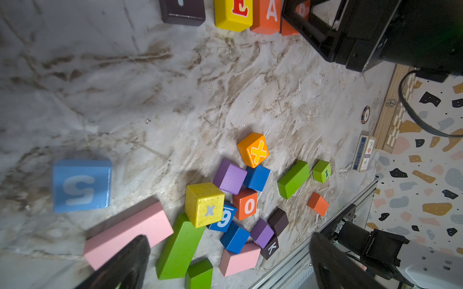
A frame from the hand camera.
Give me the in-plane correction for aiming the gripper at the block at 81,177.
Left: 3.9 inches / up: 0.9 inches.
Would the hand remain short of the block at 81,177 following a 1.6 inches forward move along its axis? Return a boolean.
False
